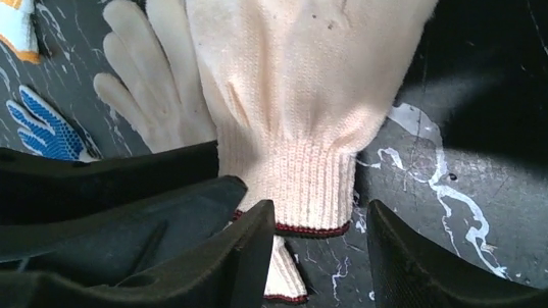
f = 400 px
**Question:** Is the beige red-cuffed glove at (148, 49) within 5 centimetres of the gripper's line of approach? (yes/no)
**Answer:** no

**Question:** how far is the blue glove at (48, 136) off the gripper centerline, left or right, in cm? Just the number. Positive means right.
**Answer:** -29.4

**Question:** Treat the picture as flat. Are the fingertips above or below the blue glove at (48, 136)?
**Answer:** below

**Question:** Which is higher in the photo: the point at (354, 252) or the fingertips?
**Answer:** the fingertips

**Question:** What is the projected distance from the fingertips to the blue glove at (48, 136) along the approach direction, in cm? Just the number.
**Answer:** 20.6

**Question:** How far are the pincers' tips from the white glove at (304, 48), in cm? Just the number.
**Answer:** 6.2

